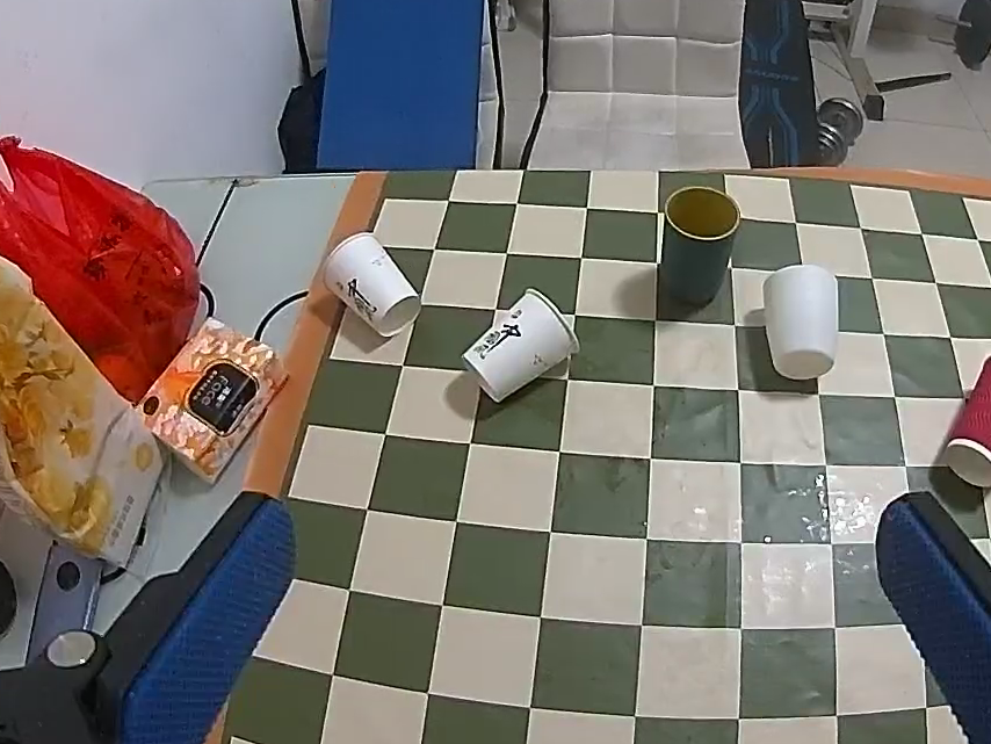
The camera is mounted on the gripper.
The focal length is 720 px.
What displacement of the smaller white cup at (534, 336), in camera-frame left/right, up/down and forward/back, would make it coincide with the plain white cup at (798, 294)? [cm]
24.0 cm to the right, then 3.6 cm up, then 1.8 cm forward
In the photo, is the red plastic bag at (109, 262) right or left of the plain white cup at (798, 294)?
Left
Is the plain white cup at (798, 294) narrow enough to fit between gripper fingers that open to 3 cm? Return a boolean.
False
